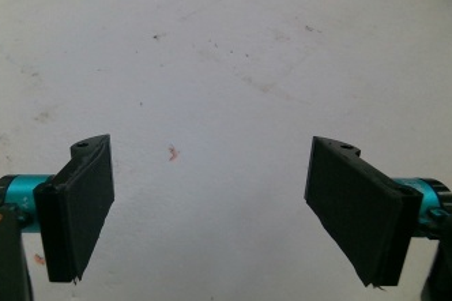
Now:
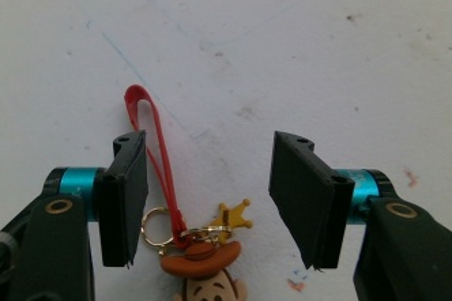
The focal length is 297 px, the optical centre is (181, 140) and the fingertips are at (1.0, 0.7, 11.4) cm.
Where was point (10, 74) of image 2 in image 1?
out of view
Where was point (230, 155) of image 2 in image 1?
[17, 153]
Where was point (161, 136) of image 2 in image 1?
out of view
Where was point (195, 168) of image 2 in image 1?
out of view
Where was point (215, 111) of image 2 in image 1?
[16, 118]
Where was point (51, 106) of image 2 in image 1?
out of view
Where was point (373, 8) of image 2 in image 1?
[177, 29]
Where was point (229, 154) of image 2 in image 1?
[16, 152]
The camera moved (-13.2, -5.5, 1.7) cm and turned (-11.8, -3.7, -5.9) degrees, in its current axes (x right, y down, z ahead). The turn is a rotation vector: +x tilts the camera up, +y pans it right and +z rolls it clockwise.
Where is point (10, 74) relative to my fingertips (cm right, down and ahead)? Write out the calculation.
Match in image 1: out of view, so can't triangulate
Depth by eye ≈ 23.3 cm
Right of the camera ≈ -13.6 cm
Down from the camera ≈ -5.2 cm
Offset = (right, down, depth) − fingertips = (-13.6, -5.2, 23.3) − (1.0, 0.7, 11.4) = (-14.6, -5.9, 11.9) cm
Is that point where the fingertips would close? no
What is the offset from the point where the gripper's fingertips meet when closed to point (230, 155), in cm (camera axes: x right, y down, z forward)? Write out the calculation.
Match in image 1: (17, 153)
Lens distortion: small
With the camera's turn undone = (17, 153) rotated by (11.8, 3.7, 5.9) degrees = (41, 76)
Shift in x = 41 − 230 = -189 px
Pixels from centre = 41 − 181 = -140 px
Depth = (focal length × move right − pixels from centre × move ahead) / shift = (297 × (-13.2) − (-140) × 1.7) / (-189) = (-3920.4 − (-238)) / (-189) = -3682.4 / (-189) = 19.5 cm
Right of the camera = (x − centre x) × depth / focal length = (230 − 181) × 19.5 / 297 = 3.2 cm
Down from the camera = (y − centre y) × depth / focal length = (155 − 140) × 19.5 / 297 = 1.0 cm
Offset = (right, down, depth) − fingertips = (3.2, 1.0, 19.5) − (1.0, 0.7, 11.4) = (2.2, 0.3, 8.1) cm
Is that point where the fingertips would close? no
